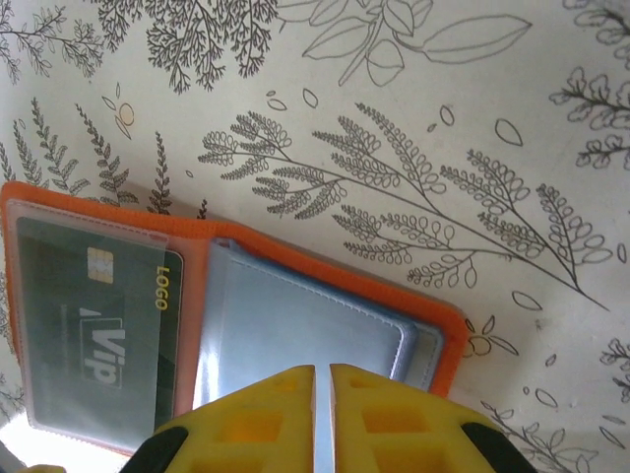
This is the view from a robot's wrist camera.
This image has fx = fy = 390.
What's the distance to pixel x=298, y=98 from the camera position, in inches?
Close to 3.9 in.
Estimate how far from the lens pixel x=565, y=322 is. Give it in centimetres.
It's 8.2 cm away.
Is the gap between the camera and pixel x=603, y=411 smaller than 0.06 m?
nope
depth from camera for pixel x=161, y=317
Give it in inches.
That's 4.8 in.
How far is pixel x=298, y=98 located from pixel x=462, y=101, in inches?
Roughly 1.6 in.
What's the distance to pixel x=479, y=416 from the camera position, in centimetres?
6.6 cm or so.
